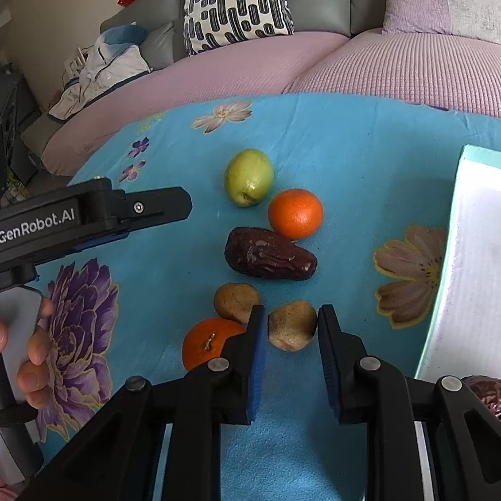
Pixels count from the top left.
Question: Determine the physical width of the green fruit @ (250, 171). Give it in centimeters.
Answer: 4 centimeters

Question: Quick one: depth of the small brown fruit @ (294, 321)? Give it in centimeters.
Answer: 12 centimeters

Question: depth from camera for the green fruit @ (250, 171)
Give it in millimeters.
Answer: 195 millimeters

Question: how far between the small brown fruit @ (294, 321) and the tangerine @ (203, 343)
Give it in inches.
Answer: 2 inches

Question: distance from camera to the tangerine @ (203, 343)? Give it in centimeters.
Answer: 12 centimeters

